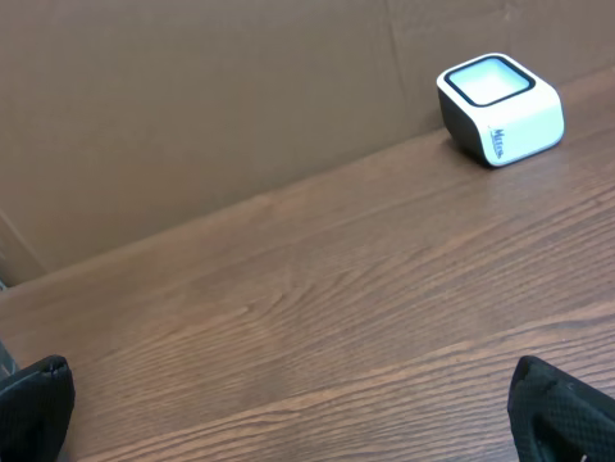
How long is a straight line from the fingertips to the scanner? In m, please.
0.439 m.
